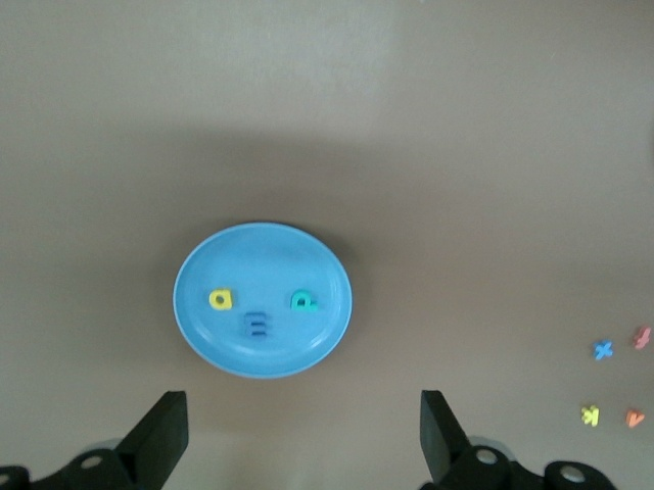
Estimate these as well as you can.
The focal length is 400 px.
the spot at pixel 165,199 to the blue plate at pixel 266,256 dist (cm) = 12
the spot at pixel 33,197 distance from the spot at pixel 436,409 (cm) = 44
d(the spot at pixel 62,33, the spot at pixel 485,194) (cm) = 44
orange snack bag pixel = not found
